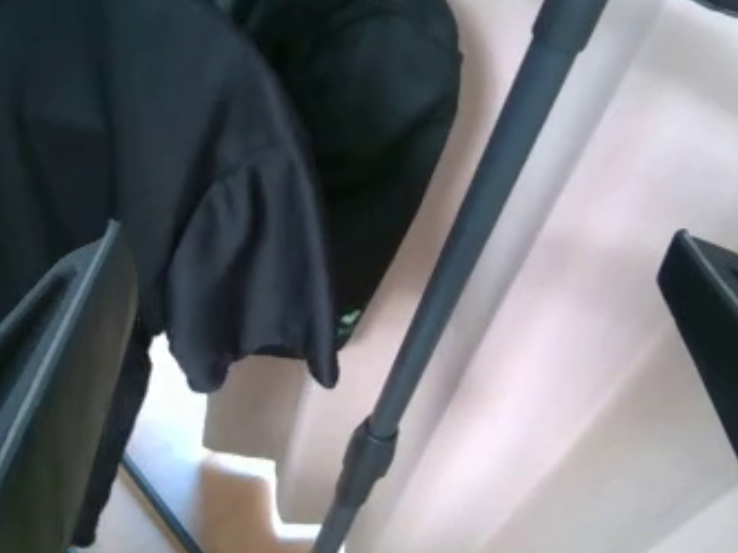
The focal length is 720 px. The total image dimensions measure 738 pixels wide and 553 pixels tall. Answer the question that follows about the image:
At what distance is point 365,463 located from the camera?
509 millimetres

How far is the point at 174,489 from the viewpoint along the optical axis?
123.3cm

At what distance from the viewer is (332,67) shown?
49.2 cm

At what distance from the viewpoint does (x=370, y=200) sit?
1.900 feet

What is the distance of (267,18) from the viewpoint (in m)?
0.477

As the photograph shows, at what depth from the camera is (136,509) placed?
1.197 m

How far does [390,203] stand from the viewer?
58.7cm

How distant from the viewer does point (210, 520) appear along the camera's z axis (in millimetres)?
1212

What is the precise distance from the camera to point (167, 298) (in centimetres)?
46.5
